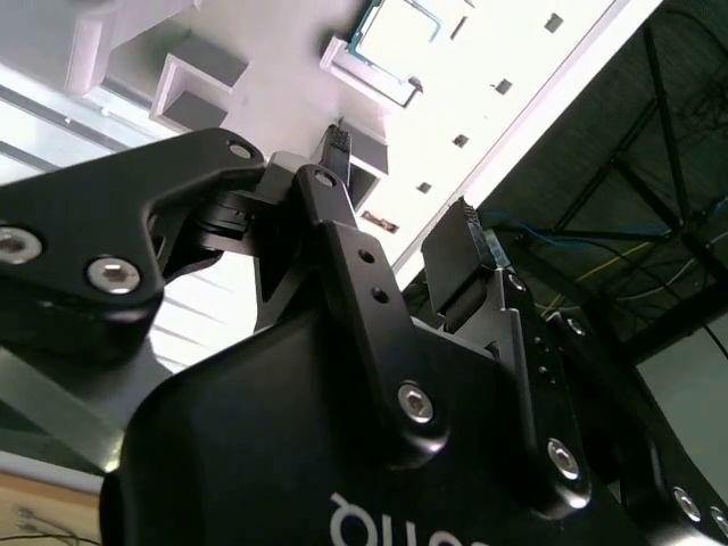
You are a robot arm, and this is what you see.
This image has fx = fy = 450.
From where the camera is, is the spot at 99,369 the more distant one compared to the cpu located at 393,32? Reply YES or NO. NO
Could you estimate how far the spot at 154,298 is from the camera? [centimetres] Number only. 6.6
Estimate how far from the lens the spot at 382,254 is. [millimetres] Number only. 99
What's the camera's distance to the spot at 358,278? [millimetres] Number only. 86
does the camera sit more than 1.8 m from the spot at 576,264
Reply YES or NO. NO
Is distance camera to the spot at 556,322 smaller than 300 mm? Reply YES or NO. YES
